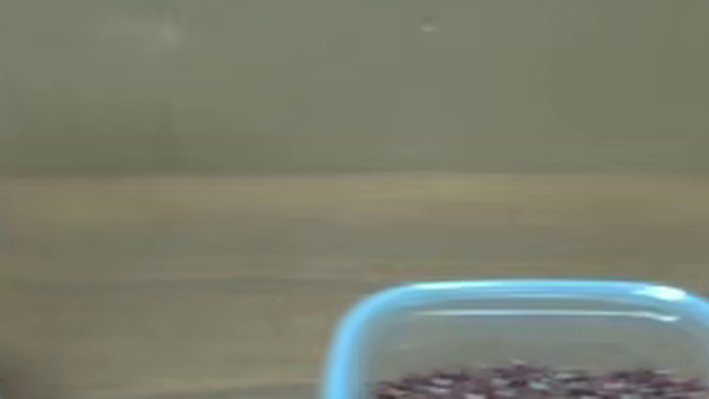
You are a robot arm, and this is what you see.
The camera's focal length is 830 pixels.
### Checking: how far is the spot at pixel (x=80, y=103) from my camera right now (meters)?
Looks like 0.633 meters.

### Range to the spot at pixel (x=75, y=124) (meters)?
Depth: 0.640 meters.

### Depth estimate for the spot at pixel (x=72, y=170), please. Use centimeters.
65.6 centimeters, roughly.

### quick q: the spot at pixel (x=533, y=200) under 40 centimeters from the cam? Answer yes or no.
no

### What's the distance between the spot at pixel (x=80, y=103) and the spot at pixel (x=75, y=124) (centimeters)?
It comes to 1.8 centimeters.

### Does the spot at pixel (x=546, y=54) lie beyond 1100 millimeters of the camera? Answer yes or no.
no

